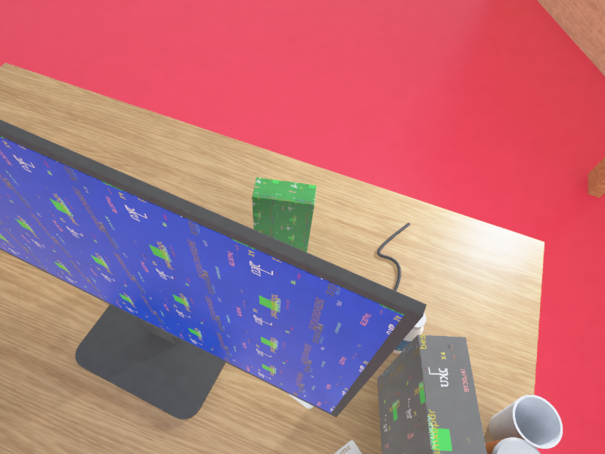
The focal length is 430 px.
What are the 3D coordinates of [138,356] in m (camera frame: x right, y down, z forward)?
(-0.257, 0.202, 0.669)

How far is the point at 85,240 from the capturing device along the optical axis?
0.41 m

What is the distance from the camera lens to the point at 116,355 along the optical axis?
0.67 metres

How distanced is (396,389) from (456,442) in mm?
136

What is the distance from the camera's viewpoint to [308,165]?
91.5 centimetres

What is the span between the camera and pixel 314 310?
300 millimetres

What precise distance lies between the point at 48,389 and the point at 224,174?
48.3cm

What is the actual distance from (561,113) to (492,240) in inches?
82.53

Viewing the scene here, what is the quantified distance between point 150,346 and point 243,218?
287 millimetres

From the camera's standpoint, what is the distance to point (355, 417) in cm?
65.2

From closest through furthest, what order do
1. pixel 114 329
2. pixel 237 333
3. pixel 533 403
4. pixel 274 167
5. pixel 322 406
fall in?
1. pixel 237 333
2. pixel 322 406
3. pixel 533 403
4. pixel 114 329
5. pixel 274 167

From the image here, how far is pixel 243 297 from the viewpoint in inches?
13.46

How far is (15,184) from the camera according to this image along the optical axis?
1.201 feet

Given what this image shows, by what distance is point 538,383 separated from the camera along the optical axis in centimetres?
163.0

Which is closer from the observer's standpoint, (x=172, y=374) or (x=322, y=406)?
(x=322, y=406)

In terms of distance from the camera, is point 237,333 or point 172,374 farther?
point 172,374

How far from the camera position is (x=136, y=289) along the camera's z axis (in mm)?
470

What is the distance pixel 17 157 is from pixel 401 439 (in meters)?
0.51

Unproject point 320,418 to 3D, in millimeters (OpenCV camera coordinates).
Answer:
(27, 290, 648)

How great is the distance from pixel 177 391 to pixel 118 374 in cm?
9.5

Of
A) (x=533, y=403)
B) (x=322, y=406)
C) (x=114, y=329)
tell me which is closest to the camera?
(x=322, y=406)

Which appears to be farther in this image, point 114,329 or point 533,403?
point 114,329

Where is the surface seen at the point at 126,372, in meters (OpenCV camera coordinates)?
(-0.270, 0.224, 0.654)
